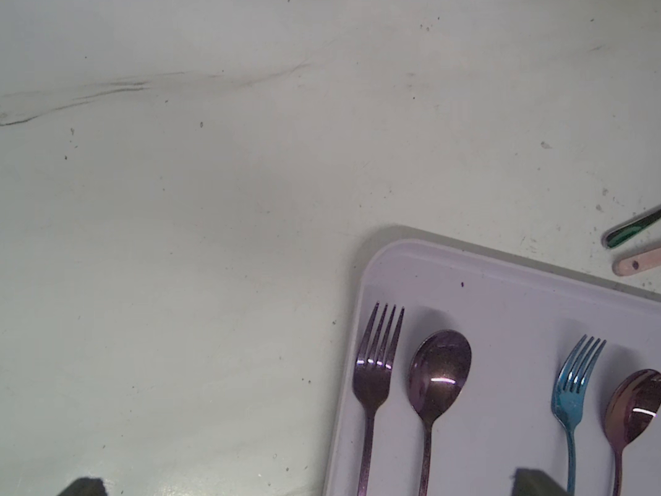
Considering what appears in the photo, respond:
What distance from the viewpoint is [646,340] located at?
0.334 m

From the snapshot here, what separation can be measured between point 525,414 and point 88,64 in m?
0.345

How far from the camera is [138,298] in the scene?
0.737 feet

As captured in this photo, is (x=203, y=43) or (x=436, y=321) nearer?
(x=203, y=43)

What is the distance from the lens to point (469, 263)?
0.294 metres

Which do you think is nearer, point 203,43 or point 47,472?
point 47,472

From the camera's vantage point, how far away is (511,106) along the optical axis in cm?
31.9

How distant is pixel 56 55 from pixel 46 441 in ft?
0.659

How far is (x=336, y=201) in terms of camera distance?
0.881 ft

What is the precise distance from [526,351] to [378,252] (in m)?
0.125

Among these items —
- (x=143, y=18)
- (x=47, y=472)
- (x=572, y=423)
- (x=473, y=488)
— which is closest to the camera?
(x=47, y=472)

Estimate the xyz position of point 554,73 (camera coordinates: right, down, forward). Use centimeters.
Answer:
(16.4, -12.1, 33.4)

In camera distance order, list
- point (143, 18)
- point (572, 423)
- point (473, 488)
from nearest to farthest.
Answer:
point (143, 18), point (473, 488), point (572, 423)

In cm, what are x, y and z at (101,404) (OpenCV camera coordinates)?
(-12.6, 8.0, 21.3)

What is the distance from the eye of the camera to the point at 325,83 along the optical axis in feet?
0.899

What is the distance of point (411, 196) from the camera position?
28.6 centimetres

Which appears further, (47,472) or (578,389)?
(578,389)

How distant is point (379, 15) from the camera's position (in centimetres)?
29.2

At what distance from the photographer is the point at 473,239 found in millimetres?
298

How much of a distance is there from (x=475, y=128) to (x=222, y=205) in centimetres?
18.4

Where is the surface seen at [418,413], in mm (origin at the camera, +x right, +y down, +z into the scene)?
(53, 96, 265)

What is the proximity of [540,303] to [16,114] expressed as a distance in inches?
13.74

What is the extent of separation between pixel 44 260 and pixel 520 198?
0.309 meters
